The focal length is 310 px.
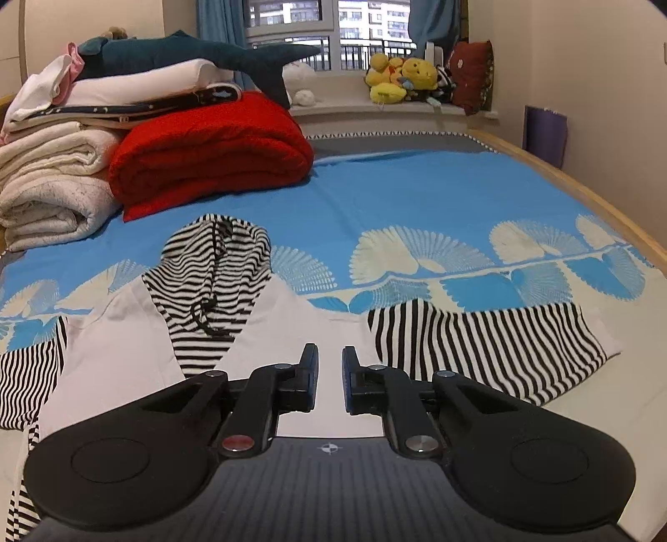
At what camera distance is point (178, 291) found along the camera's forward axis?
1.537 ft

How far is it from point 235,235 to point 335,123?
2.808 ft

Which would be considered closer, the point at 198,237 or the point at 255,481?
the point at 255,481

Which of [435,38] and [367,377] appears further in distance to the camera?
[435,38]

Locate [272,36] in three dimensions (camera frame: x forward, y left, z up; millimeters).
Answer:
(1503, 375, 1554)

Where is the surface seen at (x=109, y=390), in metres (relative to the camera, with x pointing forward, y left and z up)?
(0.324, 0.300, -0.148)

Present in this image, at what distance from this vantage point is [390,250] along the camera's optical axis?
544 millimetres

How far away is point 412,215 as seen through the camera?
643 mm

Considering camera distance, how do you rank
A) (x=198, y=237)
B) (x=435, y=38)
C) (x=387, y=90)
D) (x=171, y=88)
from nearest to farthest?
(x=198, y=237) → (x=171, y=88) → (x=387, y=90) → (x=435, y=38)

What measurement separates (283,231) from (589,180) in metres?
1.272

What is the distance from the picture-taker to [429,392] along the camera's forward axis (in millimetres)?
83

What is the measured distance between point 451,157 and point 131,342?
3.416 feet

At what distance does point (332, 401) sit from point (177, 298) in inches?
11.77

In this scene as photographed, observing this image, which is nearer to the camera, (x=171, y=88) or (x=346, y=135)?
(x=171, y=88)

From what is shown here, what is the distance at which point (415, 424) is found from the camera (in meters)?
0.064

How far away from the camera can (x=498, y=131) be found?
1.211 m

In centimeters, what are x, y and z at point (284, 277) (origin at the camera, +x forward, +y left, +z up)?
(50.7, 7.6, 0.7)

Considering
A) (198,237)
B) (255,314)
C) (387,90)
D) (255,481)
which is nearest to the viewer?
(255,481)

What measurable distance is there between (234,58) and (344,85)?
1043mm

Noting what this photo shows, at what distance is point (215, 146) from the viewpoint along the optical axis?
0.672 meters

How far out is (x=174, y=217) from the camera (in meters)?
0.714

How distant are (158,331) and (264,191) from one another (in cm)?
50.3

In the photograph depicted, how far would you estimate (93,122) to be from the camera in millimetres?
614
